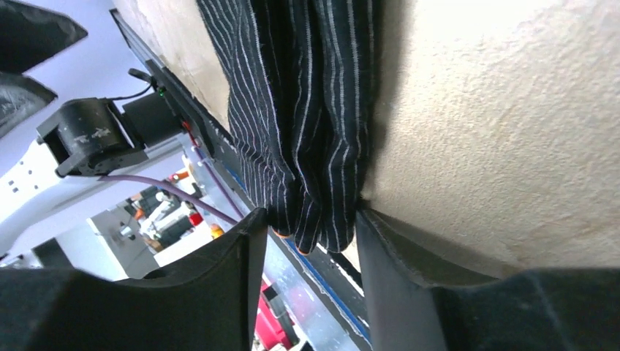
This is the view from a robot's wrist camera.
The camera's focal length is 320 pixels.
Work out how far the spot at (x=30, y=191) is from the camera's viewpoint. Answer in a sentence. The estimated depth of the spot at (x=30, y=191) from the camera is 14.3 inches.
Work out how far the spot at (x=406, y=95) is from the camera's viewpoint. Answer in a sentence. The estimated depth of the spot at (x=406, y=95) from the camera is 3.4 inches.
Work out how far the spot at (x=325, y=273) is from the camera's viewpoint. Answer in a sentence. The estimated depth of the spot at (x=325, y=273) from the camera is 10.3 inches.
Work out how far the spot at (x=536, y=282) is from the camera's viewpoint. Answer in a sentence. The estimated depth of the spot at (x=536, y=282) from the camera is 1.3 inches.
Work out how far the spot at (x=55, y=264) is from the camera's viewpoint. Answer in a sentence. The estimated depth of the spot at (x=55, y=264) from the camera is 44.9 inches.
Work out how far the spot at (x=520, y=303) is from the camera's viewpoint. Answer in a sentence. The estimated depth of the spot at (x=520, y=303) from the camera is 1.4 inches.
